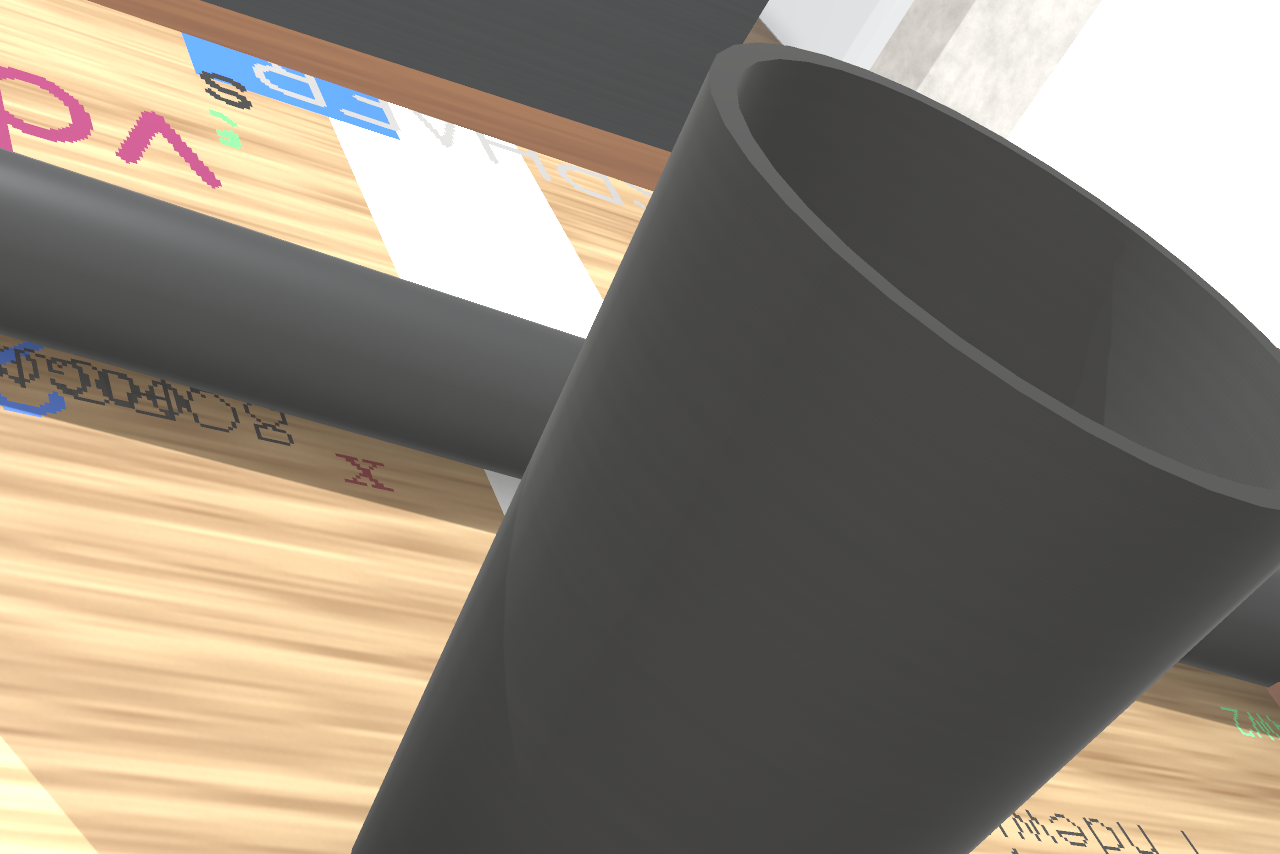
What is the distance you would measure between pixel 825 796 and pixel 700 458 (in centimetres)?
3.5

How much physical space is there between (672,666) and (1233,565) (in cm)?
5.1

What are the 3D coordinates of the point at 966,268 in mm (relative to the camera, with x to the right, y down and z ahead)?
(38, -18, 224)

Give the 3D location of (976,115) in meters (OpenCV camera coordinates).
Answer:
(0.656, -0.607, 3.792)

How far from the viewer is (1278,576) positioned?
0.388 m

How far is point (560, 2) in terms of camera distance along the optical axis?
0.868 meters

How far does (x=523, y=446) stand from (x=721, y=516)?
0.131 metres

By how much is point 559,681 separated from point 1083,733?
0.050m

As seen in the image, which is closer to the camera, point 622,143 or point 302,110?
point 302,110

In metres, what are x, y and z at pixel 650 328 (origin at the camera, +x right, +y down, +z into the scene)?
(0.001, -0.009, 0.178)

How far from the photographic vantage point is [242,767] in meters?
0.230

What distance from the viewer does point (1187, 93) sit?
2045 millimetres

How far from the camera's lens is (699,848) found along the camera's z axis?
18.6 cm

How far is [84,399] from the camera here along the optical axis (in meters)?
0.273

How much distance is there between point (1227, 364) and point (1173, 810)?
15.5 centimetres

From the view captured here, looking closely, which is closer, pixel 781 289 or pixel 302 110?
pixel 781 289

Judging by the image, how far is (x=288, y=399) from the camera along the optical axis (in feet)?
0.934

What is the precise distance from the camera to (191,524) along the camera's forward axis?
0.263 m

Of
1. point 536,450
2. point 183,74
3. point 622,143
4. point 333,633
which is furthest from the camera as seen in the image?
point 622,143

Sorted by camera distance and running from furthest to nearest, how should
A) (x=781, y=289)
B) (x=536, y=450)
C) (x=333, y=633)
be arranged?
(x=333, y=633) > (x=536, y=450) > (x=781, y=289)

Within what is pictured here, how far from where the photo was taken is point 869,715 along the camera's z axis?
0.574 ft

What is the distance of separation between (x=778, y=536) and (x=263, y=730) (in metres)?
0.093
